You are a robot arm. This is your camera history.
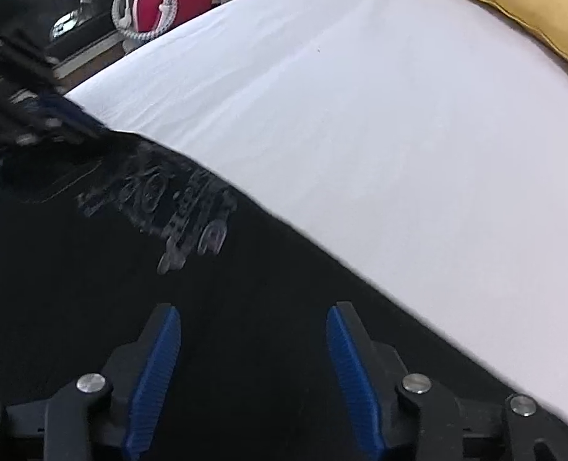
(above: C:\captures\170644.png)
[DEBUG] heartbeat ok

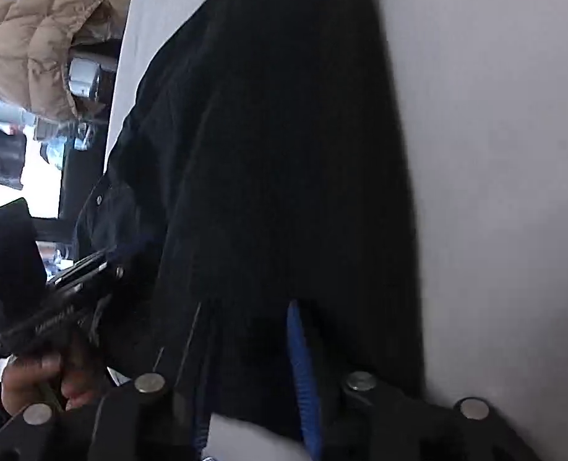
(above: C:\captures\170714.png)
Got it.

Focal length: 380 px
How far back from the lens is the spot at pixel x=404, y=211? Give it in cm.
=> 11.5
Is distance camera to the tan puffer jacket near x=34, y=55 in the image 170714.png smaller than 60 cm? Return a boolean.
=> false
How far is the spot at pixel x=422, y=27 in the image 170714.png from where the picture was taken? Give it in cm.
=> 11.0
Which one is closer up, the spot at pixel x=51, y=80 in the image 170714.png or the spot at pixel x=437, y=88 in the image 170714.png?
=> spot at pixel x=437, y=88 in the image 170714.png
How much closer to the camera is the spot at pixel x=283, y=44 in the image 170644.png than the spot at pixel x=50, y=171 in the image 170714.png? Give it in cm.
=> 201.9
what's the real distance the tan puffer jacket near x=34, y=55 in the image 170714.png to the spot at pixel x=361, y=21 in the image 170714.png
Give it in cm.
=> 136.0
